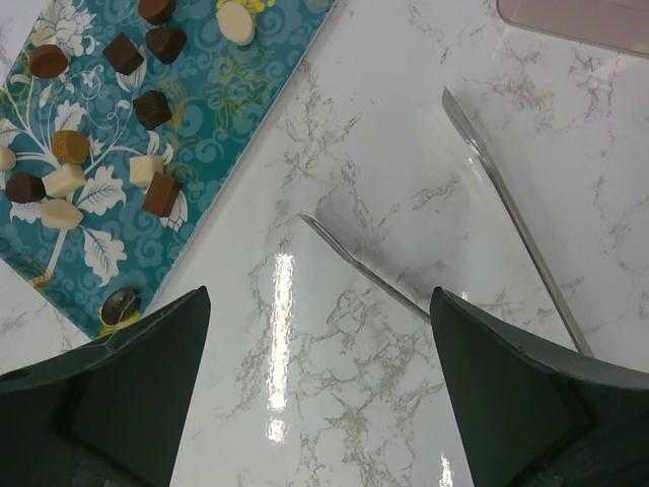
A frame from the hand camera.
[request] Is the teal flowered tray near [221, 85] at a distance of less than 200 mm from the tips of the gripper fingers?
[reply] No.
